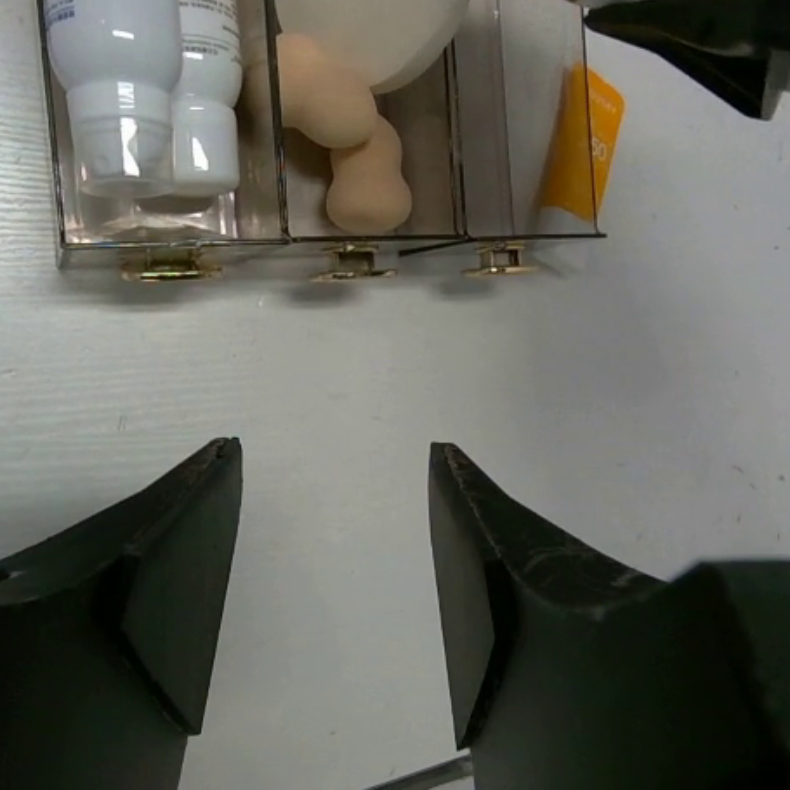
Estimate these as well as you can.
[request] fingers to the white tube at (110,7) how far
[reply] My estimate: 16.5 cm.
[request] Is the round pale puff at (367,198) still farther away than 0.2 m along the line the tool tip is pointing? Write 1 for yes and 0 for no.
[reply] 0
